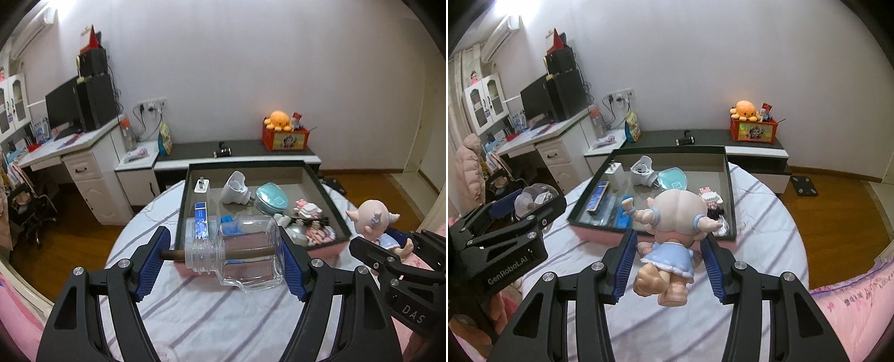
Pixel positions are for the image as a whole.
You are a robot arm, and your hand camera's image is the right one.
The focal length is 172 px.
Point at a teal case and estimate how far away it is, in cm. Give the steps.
Location: (672, 180)
Edges: (656, 180), (686, 178)
Size in the image = sqrt((686 - 656)**2 + (180 - 178)**2) = 30 px
Actual size ~ 5.9 cm
Distance from the camera = focal length * actual size / size in the image = 172 * 5.9 / 30 = 33.8 cm
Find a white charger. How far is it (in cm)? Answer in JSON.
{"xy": [614, 171], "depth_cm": 36.0}
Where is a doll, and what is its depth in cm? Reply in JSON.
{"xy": [676, 211], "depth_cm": 10.4}
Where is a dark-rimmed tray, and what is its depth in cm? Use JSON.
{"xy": [671, 150], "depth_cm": 40.2}
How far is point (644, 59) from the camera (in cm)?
97.7
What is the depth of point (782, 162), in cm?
98.3
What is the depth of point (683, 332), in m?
0.167
